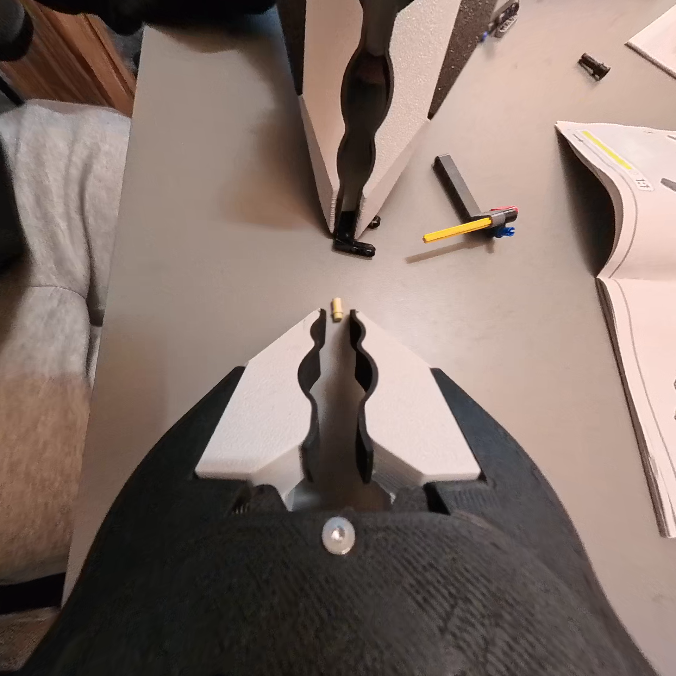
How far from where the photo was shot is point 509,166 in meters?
0.193

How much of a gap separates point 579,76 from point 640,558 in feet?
1.064

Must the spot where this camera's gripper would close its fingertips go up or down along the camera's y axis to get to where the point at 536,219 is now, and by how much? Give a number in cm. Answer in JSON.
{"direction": "up", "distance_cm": 6.2}

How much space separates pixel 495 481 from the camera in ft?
0.204

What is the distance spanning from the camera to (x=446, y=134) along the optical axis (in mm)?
198

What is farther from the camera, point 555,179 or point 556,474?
point 555,179

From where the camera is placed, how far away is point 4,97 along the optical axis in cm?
98.6

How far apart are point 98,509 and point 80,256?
23.5 centimetres

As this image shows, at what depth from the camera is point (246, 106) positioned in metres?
0.194

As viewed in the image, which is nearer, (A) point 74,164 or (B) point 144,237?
(B) point 144,237

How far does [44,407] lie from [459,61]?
0.329 m

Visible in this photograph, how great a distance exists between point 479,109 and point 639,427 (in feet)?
0.747

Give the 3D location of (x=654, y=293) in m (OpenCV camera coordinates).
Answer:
(0.185, -0.026, 0.166)

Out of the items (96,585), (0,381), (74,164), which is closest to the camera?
(96,585)

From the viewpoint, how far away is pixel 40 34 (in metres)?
0.525

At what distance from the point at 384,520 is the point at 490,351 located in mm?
132

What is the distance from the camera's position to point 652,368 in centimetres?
15.7

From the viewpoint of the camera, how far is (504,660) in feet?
0.123

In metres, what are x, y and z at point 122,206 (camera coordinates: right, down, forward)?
(-0.127, -0.078, 0.168)

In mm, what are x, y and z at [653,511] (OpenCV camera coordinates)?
(154, 85, 139)

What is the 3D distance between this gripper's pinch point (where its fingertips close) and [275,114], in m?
0.150

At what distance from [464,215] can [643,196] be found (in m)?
0.095

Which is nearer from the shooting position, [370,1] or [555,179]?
[370,1]

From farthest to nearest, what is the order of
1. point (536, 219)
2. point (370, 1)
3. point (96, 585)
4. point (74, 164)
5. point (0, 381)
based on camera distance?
1. point (74, 164)
2. point (0, 381)
3. point (536, 219)
4. point (370, 1)
5. point (96, 585)

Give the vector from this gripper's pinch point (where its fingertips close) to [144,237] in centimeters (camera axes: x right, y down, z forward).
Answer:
(-11.1, -4.3, 1.0)

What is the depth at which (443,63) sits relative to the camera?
123 mm

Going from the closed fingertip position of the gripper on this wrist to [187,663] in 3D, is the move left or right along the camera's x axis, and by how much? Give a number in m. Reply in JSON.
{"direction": "left", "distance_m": 0.020}
